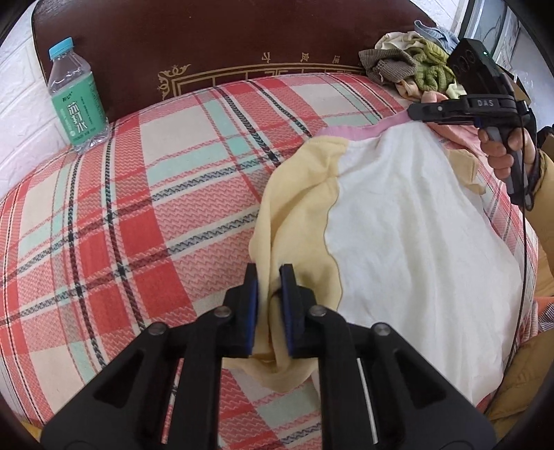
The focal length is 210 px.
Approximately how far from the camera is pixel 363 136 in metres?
0.20

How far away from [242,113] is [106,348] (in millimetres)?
253

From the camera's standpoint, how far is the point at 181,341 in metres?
0.07

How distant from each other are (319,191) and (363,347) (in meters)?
0.11

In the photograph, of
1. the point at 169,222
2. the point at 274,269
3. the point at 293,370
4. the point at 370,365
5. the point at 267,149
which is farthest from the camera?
the point at 267,149

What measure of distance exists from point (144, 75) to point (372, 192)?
11.57 inches

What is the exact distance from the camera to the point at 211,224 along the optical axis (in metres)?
0.15

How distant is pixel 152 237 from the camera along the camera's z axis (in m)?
0.14

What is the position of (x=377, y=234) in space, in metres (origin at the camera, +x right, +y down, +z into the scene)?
(0.080, 0.012, 0.142)

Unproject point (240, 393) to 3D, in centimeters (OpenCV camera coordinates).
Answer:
(-1.7, 10.7, 9.8)

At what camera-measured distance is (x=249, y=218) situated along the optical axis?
6.10 inches

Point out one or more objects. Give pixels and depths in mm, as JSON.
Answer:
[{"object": "bed", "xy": [139, 208], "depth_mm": 149}]

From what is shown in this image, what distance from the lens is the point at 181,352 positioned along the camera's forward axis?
65 mm

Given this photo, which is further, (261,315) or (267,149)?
(267,149)

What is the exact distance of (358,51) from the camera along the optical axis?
298 millimetres

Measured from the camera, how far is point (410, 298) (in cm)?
12.5

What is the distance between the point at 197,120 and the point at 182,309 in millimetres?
185

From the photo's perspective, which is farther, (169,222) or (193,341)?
(169,222)
